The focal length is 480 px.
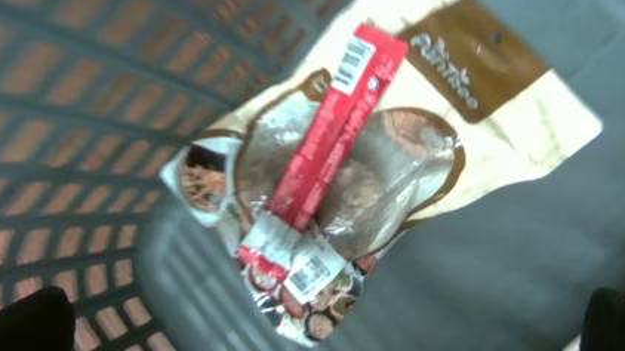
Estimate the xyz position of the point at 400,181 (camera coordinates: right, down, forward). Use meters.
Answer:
(0.051, 0.003, 0.280)

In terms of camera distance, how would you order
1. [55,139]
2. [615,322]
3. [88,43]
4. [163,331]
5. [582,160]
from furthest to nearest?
[163,331] → [582,160] → [55,139] → [88,43] → [615,322]

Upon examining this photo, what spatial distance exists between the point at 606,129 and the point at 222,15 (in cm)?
22.0

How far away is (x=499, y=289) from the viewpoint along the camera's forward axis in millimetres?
285

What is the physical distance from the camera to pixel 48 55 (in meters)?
0.187

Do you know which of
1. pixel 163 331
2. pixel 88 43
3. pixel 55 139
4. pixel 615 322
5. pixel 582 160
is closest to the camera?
pixel 615 322

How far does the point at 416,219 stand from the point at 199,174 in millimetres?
139

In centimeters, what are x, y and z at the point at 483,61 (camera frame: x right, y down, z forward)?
(9.9, -6.6, 27.2)

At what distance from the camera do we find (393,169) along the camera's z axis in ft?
0.917

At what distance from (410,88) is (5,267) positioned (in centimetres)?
23.9

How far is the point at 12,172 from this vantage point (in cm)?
22.4

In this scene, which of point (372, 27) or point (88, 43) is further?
point (372, 27)

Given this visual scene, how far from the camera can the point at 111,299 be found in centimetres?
31.7

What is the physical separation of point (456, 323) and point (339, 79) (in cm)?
16.1

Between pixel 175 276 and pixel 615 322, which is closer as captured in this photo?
pixel 615 322

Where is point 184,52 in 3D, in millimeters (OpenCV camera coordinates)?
(-64, -62, 239)

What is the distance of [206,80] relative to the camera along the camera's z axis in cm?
26.9

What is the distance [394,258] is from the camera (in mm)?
302

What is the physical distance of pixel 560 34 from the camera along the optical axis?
0.274 metres

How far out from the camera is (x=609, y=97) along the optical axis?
266 millimetres

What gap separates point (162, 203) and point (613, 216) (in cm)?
28.2

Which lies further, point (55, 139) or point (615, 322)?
point (55, 139)

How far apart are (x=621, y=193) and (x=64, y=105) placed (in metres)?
0.291
